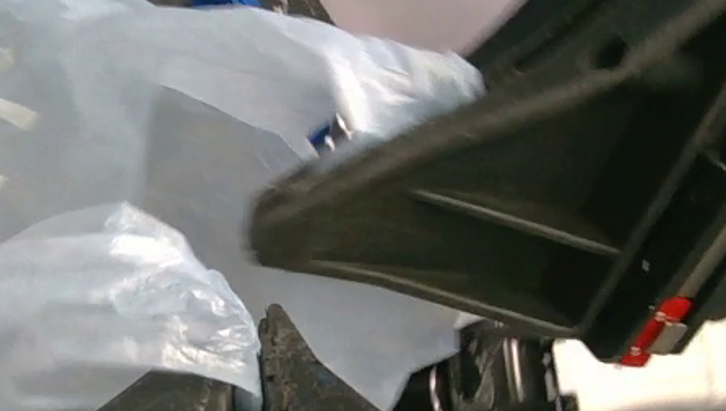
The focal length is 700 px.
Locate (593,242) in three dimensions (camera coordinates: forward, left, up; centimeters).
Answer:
(16.1, -4.9, -0.8)

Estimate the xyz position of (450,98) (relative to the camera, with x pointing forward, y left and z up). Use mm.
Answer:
(157, -18, 23)

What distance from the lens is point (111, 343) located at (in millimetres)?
96

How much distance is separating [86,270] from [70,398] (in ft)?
0.065

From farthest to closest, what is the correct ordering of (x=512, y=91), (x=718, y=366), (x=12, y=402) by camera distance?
1. (x=718, y=366)
2. (x=512, y=91)
3. (x=12, y=402)

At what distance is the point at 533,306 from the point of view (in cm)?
17.1

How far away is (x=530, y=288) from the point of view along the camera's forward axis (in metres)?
0.173

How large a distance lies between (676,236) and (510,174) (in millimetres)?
36

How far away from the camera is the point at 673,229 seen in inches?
6.18

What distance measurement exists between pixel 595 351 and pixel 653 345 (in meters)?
0.012

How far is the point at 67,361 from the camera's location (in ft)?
0.314

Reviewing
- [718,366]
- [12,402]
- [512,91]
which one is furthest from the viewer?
[718,366]

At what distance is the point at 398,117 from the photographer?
15.5 cm

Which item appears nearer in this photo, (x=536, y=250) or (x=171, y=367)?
(x=171, y=367)

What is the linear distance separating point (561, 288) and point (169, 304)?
102 millimetres

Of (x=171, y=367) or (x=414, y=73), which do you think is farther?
(x=414, y=73)

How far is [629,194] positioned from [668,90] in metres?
0.023

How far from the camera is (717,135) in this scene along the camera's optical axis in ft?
0.495

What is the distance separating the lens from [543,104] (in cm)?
14.7

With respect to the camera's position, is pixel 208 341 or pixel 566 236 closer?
pixel 208 341

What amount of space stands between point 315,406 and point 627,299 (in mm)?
100

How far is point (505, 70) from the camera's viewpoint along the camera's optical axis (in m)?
0.159

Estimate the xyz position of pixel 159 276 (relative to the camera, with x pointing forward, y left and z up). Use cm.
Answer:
(10.4, 3.1, -1.1)
